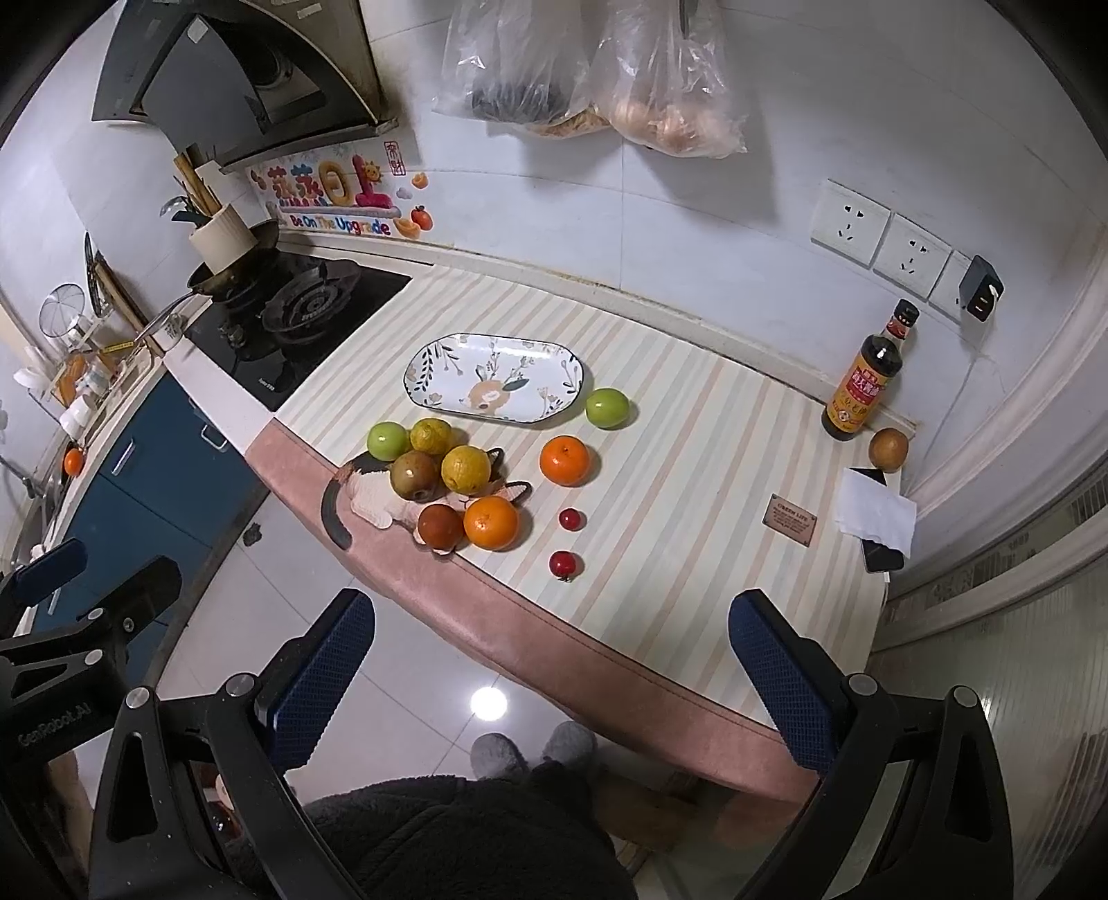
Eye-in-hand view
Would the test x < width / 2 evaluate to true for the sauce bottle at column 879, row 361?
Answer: No
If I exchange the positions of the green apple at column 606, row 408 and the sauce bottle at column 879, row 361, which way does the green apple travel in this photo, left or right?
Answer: Right
